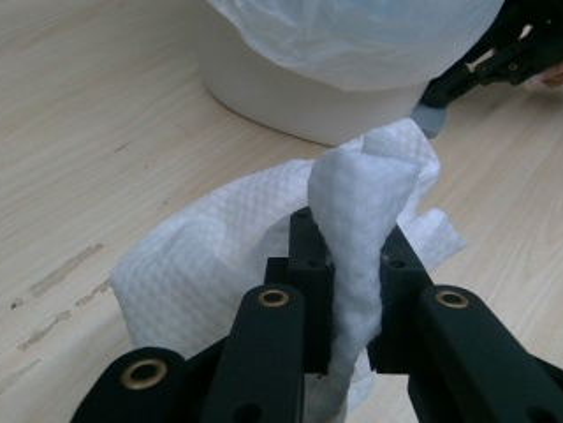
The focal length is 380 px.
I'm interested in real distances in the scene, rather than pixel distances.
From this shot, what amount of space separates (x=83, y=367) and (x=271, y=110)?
0.665ft

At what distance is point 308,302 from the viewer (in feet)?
0.260

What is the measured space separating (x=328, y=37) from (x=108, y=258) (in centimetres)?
18.1

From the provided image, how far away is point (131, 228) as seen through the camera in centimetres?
25.3

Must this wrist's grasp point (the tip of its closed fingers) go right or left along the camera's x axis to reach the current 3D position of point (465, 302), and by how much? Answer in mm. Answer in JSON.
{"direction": "right", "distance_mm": 18}

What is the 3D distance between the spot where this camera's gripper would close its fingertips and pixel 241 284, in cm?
3.3

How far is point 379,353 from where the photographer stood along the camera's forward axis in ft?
0.263

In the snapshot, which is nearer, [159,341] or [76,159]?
[159,341]

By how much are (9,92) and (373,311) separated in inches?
13.27

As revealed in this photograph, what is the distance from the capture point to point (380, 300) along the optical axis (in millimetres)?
79

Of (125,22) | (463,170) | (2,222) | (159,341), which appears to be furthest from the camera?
(125,22)

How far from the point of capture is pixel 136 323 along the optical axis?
0.132 m

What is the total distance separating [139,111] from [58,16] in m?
0.140

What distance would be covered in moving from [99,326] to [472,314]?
0.212 meters

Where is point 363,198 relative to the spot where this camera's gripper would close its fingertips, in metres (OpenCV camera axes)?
(0.001, -0.010, -0.032)

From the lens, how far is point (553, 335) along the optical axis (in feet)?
0.783

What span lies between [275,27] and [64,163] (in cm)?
18.3

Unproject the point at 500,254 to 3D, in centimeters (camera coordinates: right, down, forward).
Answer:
(15.9, 3.1, 26.7)

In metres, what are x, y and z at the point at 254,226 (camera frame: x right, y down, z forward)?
(-0.010, 0.005, 0.140)

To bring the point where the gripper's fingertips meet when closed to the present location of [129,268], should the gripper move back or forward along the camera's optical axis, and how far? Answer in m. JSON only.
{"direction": "forward", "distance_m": 0.025}

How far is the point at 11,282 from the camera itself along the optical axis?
229 millimetres

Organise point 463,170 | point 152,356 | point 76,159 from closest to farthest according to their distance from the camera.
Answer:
point 152,356 → point 76,159 → point 463,170

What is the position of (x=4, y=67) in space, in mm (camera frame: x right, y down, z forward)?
(-219, -114, 315)

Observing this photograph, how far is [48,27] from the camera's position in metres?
0.344

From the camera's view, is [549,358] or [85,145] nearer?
[549,358]

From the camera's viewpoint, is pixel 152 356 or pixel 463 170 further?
pixel 463 170

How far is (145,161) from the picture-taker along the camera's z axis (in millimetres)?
281
